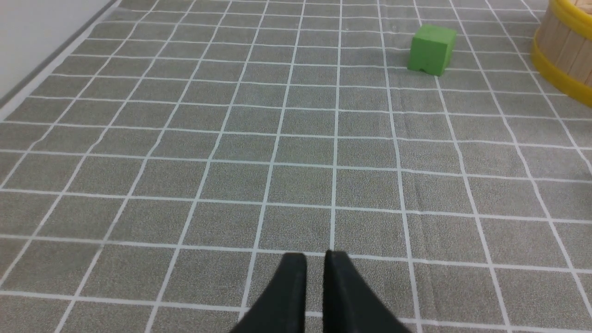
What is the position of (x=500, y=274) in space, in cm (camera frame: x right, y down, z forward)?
(11.9, 6.1, 24.8)

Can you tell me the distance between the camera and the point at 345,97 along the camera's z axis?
15.29 inches

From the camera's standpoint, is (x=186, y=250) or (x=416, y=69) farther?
(x=416, y=69)

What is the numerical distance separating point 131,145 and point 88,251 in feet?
0.343

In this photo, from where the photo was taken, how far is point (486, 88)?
0.400 metres

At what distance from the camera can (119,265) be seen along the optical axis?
0.833 feet

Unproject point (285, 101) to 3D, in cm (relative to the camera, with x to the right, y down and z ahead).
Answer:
(-1.3, -6.5, 38.5)

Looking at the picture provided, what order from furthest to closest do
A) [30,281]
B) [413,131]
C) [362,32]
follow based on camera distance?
[362,32], [413,131], [30,281]

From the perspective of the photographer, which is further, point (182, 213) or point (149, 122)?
point (149, 122)

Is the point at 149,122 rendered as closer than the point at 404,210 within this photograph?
No

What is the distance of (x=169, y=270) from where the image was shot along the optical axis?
25.2cm

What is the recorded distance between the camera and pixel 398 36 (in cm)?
48.2

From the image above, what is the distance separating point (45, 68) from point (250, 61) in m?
0.210

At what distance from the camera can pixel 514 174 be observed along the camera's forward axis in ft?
1.023

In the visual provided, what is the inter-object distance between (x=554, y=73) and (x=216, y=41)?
0.350 m

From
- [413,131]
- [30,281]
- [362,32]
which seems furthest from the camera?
[362,32]

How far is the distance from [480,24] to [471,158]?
0.261 m

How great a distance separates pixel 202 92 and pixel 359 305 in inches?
13.45

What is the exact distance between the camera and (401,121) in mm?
361

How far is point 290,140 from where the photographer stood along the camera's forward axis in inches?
13.48

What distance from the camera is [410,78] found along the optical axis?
0.412m

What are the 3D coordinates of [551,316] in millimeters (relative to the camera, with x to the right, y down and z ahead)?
(138, 79, 229)
